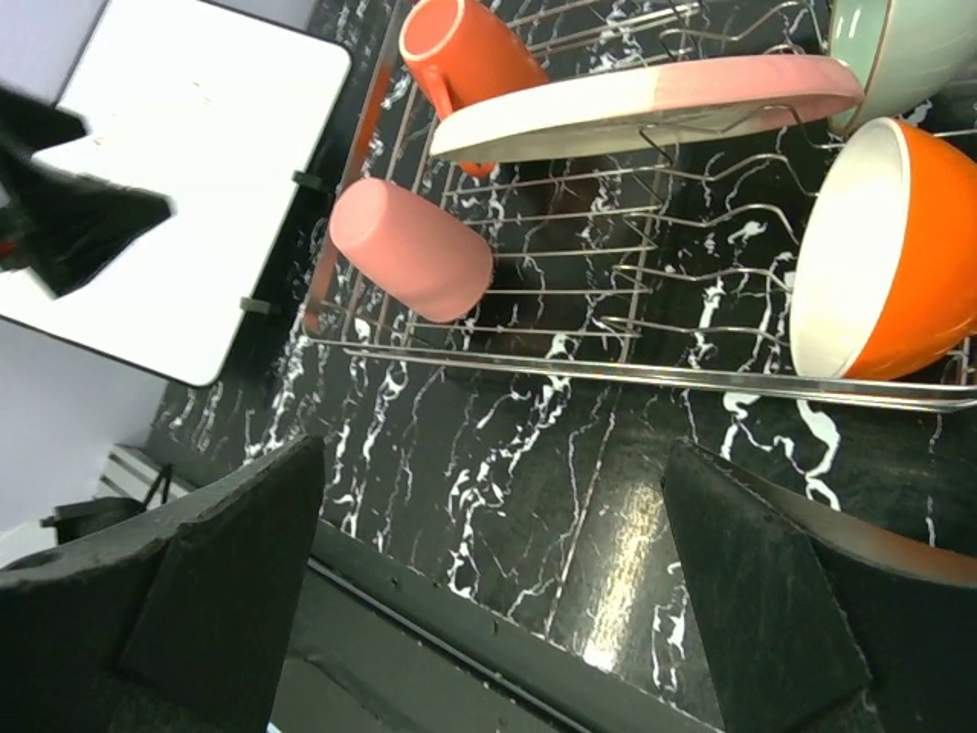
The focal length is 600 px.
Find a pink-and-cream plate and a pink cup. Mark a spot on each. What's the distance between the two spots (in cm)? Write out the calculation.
Pink-and-cream plate: pixel (738, 95), depth ≈ 21.2 cm
Pink cup: pixel (408, 245), depth ≈ 39.6 cm
Gap across the image ≈ 14.5 cm
Depth gap = 39.6 - 21.2 = 18.4 cm
Distance = √(gap across the image² + depth gap²) = √(14.5² + 18.4²) = 23.4 cm
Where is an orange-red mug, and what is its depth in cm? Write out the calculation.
Pixel: (463, 54)
Edges: (407, 68), (511, 31)
Span in the image = √((511 - 407)² + (68 - 31)²) = 110 px
True span ≈ 7.9 cm
Distance from the camera = focal length · true span / span in the image = 600 · 7.9 / 110 = 43.1 cm
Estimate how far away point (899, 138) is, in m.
0.226
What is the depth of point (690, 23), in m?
0.447
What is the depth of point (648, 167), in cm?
42.9
